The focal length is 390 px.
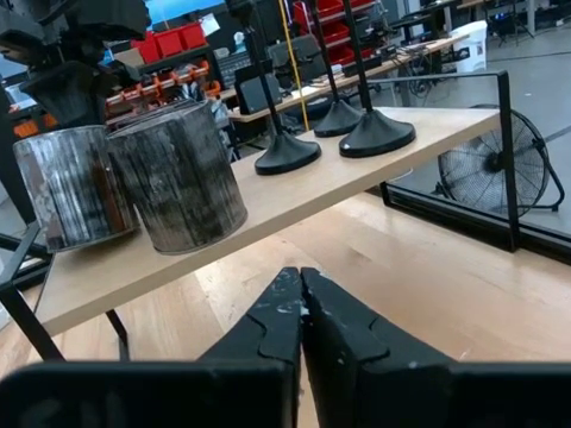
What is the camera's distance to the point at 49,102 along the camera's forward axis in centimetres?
31.9

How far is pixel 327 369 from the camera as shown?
2.89 inches

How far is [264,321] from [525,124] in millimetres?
2339

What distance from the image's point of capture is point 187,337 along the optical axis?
1.396 feet

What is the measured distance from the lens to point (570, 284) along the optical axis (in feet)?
1.13

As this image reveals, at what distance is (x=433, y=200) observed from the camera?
0.52m

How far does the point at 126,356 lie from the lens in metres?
0.43

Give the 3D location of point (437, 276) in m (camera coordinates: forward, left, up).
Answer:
(0.403, -0.154, -0.064)

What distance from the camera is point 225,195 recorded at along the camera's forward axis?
276 mm

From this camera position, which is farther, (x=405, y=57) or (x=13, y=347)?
(x=405, y=57)

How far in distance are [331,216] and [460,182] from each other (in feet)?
5.58

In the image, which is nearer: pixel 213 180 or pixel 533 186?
pixel 213 180

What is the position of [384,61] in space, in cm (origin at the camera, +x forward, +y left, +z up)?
(298.2, -74.7, 116.1)

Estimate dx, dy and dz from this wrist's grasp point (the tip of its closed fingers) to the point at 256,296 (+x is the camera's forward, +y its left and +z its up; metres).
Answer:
(0.350, 0.039, -0.080)

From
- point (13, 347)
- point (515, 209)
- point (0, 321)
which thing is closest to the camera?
point (515, 209)

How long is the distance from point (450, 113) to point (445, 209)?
14.8 cm

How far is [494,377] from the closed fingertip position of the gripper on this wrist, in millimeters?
77

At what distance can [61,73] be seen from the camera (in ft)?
1.00

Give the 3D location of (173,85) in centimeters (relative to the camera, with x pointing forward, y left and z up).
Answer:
(233.4, 69.8, 79.8)

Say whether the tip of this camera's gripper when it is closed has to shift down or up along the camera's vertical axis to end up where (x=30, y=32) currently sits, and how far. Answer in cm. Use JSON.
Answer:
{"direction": "up", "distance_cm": 15.5}

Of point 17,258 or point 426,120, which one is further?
point 426,120

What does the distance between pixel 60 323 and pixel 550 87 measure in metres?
4.75

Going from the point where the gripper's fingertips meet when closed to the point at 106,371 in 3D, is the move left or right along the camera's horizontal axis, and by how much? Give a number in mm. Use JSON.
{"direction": "left", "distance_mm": 19}

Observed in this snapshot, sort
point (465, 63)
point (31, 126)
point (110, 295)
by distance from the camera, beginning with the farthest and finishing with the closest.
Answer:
1. point (465, 63)
2. point (31, 126)
3. point (110, 295)

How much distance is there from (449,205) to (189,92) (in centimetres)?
218.9

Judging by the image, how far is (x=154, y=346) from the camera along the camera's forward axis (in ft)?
1.40

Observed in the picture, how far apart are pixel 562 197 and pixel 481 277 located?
219.0 cm
